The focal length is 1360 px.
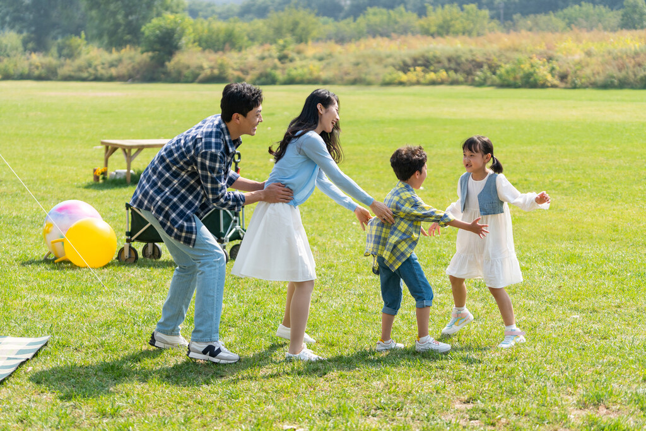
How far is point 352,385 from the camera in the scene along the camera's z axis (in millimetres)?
8187

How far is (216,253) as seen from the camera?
8.91 meters

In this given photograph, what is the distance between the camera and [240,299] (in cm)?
1199

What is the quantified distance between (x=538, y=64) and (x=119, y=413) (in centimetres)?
6967

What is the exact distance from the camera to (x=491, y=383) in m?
8.11

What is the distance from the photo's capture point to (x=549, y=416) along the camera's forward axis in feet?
23.7

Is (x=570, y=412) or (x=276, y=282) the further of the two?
(x=276, y=282)

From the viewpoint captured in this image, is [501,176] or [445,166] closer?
[501,176]

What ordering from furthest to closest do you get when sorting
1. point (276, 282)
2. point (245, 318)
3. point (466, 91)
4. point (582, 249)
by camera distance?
point (466, 91)
point (582, 249)
point (276, 282)
point (245, 318)

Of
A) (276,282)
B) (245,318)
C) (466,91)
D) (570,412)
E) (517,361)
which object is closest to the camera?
(570,412)

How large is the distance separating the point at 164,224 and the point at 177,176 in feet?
1.04

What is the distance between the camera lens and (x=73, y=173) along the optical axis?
2831 cm

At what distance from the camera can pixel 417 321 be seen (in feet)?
30.5

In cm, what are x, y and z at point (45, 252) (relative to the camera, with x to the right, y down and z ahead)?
(-308, 41, 1511)

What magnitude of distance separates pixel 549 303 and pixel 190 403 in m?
4.83

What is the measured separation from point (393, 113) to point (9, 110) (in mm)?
17416

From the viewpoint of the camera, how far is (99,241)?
1400 centimetres

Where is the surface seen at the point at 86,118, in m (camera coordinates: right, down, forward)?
(-9.25, -3.77, 53.28)

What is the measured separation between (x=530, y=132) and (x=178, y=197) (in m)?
32.2

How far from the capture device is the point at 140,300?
12.0m

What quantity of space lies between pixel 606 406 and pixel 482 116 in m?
42.8

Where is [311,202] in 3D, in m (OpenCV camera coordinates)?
(-0.18, -0.22, 22.39)

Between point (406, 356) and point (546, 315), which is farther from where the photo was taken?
point (546, 315)
